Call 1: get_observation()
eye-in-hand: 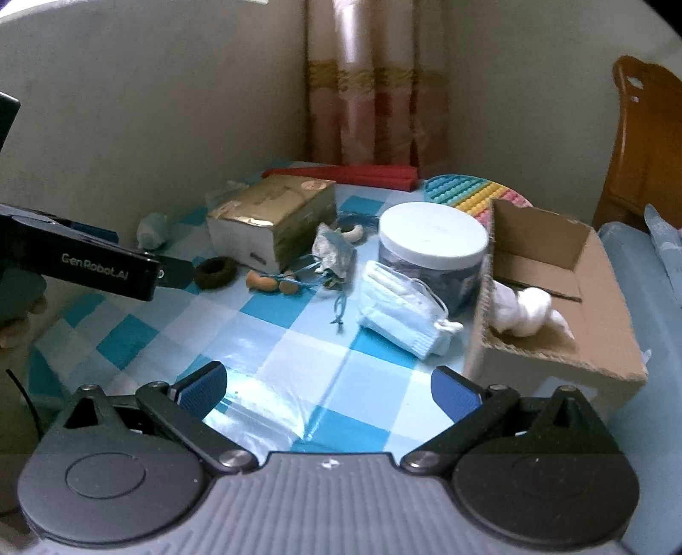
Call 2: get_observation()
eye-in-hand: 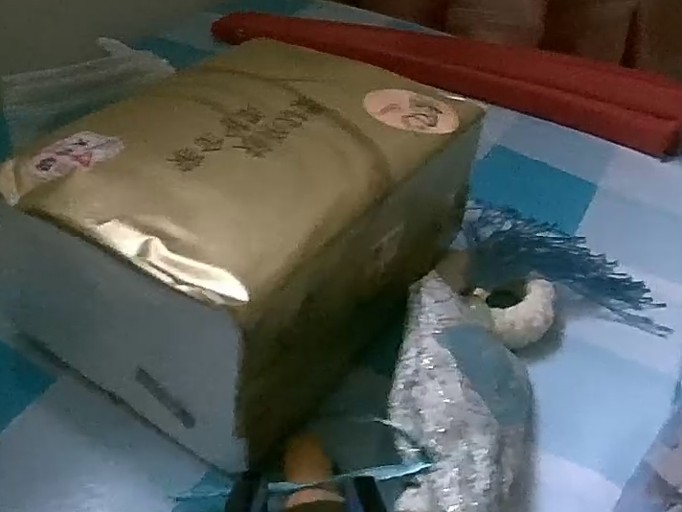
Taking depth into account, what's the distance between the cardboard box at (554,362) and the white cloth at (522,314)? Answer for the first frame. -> About 2.7 inches apart.
